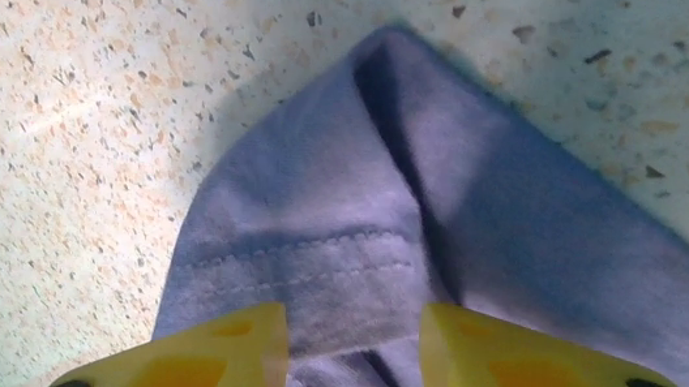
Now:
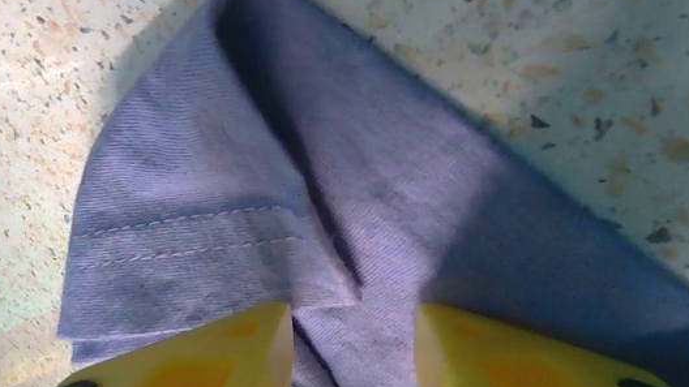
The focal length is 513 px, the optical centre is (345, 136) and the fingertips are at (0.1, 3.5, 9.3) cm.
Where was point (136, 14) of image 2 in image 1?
[244, 71]
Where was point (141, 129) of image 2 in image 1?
[259, 164]
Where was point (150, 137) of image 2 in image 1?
[267, 172]
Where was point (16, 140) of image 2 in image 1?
[98, 185]
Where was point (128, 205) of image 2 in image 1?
[233, 235]
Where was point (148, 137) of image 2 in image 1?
[264, 172]
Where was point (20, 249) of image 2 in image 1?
[84, 292]
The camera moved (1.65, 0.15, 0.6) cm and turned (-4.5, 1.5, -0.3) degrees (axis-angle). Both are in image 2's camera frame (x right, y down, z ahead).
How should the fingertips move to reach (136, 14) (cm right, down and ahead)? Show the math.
Same point in image 1: (244, 71)
Lens distortion: small
Without the rotation = (244, 71) rotated by (4.5, -1.5, 0.3) degrees = (229, 29)
Parallax in x = 229 − 136 = 93 px
Pixels from centre = 229 − 345 = -116 px
Depth = (focal length × move right − pixels from centre × move ahead) ÷ parallax = (513 × 1.65 − (-116) × 0.6) ÷ 93 = (846.45 − (-69.6)) ÷ 93 = 916.05 ÷ 93 = 9.8 cm
Right of the camera = (x − centre x) × depth ÷ focal length = (136 − 345) × 9.8 ÷ 513 = -4.0 cm
Down from the camera = (y − centre y) × depth ÷ focal length = (14 − 136) × 9.8 ÷ 513 = -2.3 cm
Offset = (right, down, depth) − fingertips = (-4.0, -2.3, 9.8) − (0.1, 3.5, 9.3) = (-4.1, -5.8, 0.5) cm
Between the fingers? no
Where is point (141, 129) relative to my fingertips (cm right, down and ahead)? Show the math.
Same point in image 1: (259, 164)
Lens distortion: small
Without the rotation = (259, 164) rotated by (4.5, -1.5, 0.3) degrees = (245, 123)
Parallax in x = 245 − 141 = 104 px
Pixels from centre = 245 − 345 = -100 px
Depth = (focal length × move right − pixels from centre × move ahead) ÷ parallax = (513 × 1.65 − (-100) × 0.6) ÷ 104 = (846.45 − (-60)) ÷ 104 = 906.45 ÷ 104 = 8.7 cm
Right of the camera = (x − centre x) × depth ÷ focal length = (141 − 345) × 8.7 ÷ 513 = -3.5 cm
Down from the camera = (y − centre y) × depth ÷ focal length = (129 − 136) × 8.7 ÷ 513 = -0.1 cm
Offset = (right, down, depth) − fingertips = (-3.5, -0.1, 8.7) − (0.1, 3.5, 9.3) = (-3.6, -3.6, -0.6) cm
Between the fingers? no
